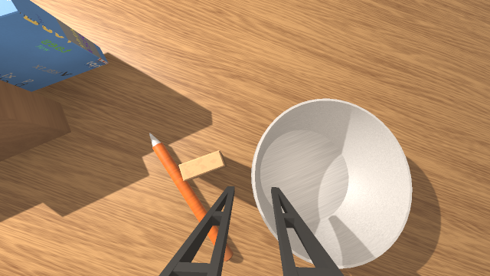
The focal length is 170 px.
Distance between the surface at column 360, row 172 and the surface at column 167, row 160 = 17.9 centimetres
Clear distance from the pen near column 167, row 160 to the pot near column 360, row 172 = 4.5 centimetres
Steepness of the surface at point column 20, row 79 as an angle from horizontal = 73 degrees
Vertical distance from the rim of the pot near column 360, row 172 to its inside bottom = 5.0 centimetres
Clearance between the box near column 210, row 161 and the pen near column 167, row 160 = 0.9 centimetres
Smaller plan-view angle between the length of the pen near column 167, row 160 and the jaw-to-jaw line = 54 degrees
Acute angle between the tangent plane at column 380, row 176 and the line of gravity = 11 degrees
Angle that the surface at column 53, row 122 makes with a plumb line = 0 degrees
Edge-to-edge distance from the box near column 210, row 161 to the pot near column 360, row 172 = 1.9 centimetres
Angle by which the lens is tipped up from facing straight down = 11 degrees
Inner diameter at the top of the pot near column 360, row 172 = 11.1 centimetres
